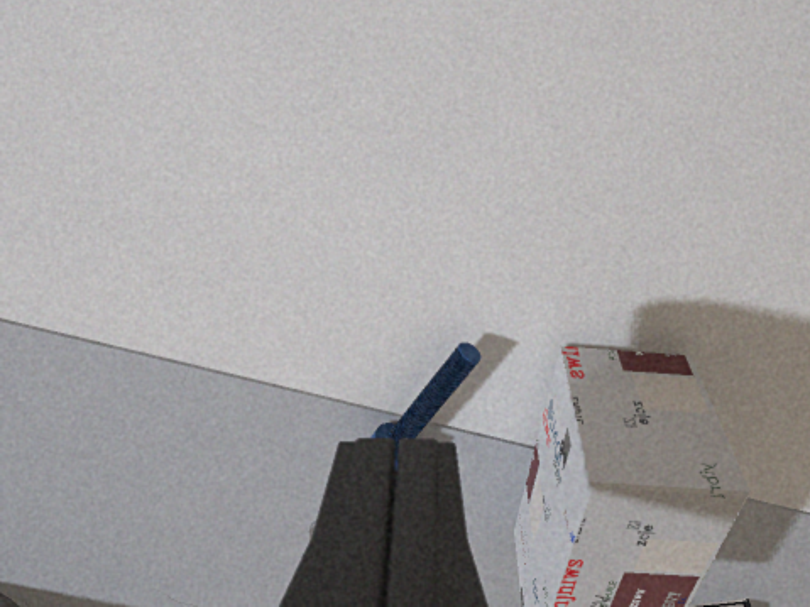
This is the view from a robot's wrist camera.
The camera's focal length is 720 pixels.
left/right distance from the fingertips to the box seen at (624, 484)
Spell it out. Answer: five centimetres right
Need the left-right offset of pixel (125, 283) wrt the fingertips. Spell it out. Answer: eight centimetres left
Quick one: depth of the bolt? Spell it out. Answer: twenty-two centimetres
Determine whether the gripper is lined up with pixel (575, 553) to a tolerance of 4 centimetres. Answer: no
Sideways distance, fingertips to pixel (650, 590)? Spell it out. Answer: seven centimetres right
